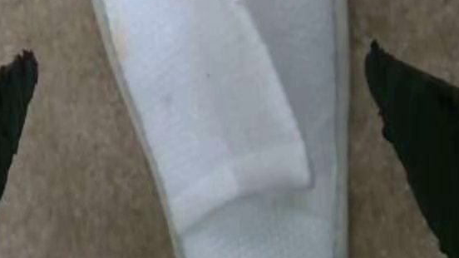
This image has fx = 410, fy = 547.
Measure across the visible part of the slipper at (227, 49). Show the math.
Physical size ≈ 11.5 cm
Edge pixels: (109, 59), (349, 40)
Size in pixels = √((349 − 109)² + (59 − 40)²) = 241 px
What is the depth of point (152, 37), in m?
0.188
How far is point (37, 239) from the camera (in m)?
0.259
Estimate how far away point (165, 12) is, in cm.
17.9
